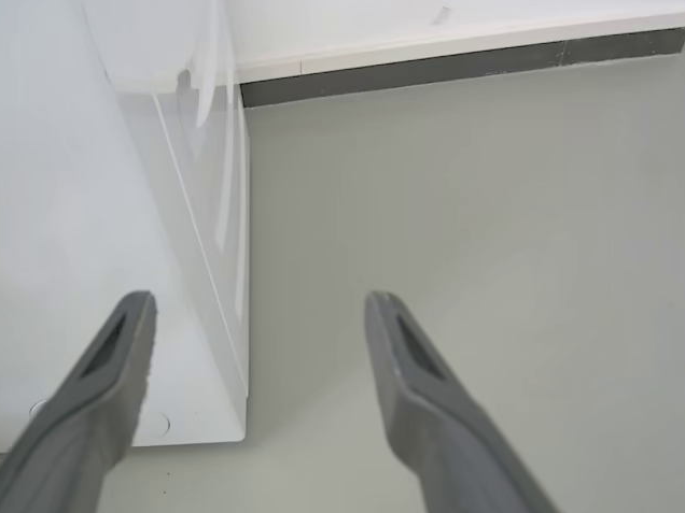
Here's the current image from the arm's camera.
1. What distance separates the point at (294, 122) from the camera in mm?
about 848 millimeters
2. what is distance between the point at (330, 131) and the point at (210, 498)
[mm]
about 558 millimeters
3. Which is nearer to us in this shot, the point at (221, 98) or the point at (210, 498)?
the point at (210, 498)
